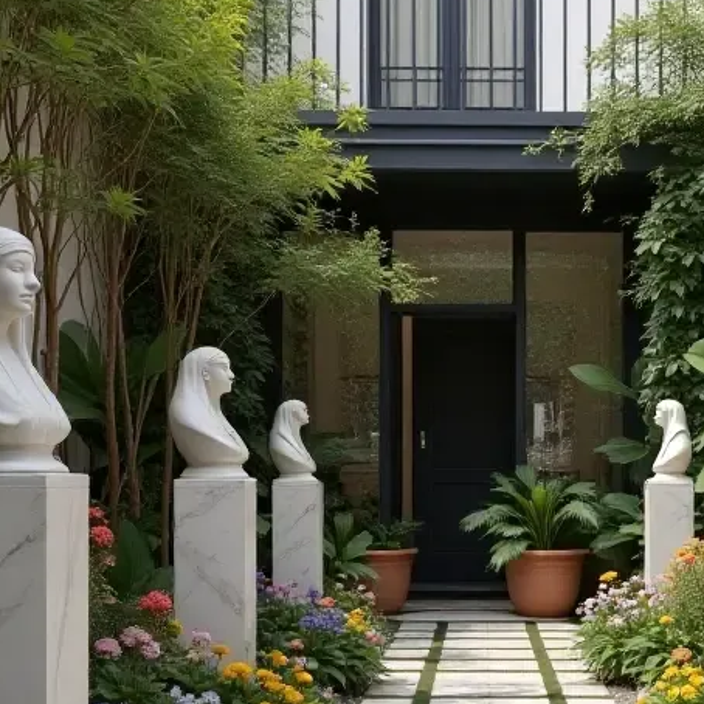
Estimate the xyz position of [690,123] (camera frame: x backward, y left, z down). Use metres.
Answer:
(-8.67, -2.08, -1.40)

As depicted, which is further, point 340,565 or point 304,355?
point 304,355

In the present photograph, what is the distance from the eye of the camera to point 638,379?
9.27 m

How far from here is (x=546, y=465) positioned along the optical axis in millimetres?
10694

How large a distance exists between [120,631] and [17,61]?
2017mm

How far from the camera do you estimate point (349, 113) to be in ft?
27.8

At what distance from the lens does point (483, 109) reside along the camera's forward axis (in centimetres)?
957

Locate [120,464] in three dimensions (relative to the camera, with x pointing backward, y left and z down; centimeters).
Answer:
(-766, 121, 60)

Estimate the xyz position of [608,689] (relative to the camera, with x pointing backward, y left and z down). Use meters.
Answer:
(-6.92, -1.27, 1.68)

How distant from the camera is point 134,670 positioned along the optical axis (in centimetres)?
476

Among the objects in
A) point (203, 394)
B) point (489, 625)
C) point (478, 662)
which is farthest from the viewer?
point (489, 625)

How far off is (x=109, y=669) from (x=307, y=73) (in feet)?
14.8

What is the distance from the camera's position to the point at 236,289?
952cm

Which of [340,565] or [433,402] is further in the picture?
[433,402]

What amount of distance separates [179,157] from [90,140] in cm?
40

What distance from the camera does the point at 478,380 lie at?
11158 millimetres

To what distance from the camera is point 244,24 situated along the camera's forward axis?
6.70 m

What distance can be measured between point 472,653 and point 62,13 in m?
4.50

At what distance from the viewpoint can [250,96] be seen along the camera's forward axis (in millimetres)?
7544

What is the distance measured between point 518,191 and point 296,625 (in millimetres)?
4769

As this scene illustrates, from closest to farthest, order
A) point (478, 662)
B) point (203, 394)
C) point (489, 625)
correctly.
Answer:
point (203, 394), point (478, 662), point (489, 625)

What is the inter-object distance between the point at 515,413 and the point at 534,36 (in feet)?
9.28

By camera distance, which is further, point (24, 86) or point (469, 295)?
point (469, 295)
